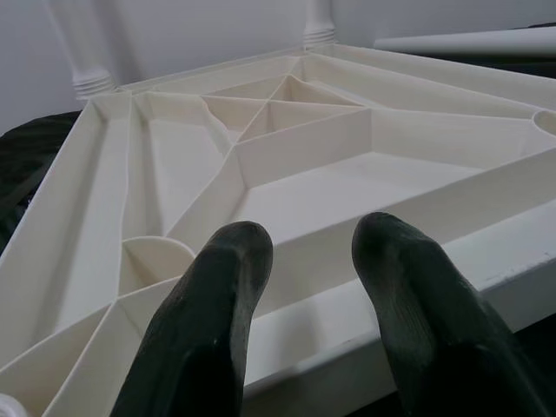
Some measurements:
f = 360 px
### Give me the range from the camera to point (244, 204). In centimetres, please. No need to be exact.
Around 21 cm.

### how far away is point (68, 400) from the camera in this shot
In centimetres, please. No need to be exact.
Around 8 cm.

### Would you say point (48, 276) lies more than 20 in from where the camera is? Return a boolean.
False

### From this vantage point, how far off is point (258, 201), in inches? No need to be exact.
Around 8 in.

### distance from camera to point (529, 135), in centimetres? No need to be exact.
Around 18 cm.

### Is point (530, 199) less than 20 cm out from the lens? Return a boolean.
True

